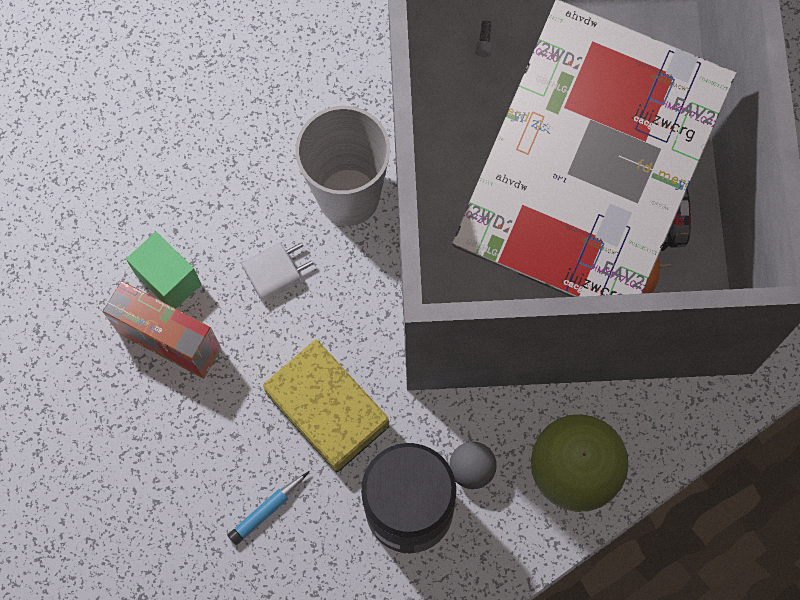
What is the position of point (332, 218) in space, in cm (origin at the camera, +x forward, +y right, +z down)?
(132.7, -6.0, -7.2)

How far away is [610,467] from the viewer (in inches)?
47.54

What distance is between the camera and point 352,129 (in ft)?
4.20

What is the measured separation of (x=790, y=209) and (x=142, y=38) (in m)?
0.63

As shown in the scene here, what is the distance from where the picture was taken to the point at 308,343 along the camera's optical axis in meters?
1.31

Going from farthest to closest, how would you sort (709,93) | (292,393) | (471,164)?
(471,164) → (292,393) → (709,93)

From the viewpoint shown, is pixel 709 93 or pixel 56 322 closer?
pixel 709 93

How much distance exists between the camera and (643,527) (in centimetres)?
193.0

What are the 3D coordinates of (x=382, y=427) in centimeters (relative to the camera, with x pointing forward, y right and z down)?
(126.4, -1.5, 10.7)

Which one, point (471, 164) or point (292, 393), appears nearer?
point (292, 393)

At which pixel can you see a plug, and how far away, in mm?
[273, 271], 1307 mm

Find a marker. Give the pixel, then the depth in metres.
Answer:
(264, 511), 1.257 metres

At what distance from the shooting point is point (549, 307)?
1.09 meters

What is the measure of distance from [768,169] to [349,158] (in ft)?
1.22

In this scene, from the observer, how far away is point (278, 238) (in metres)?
1.34

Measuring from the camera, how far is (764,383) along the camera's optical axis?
129.5cm

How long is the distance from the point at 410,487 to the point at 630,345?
20.6 centimetres

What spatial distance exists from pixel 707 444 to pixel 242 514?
1.313 feet

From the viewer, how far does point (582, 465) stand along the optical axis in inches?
47.36
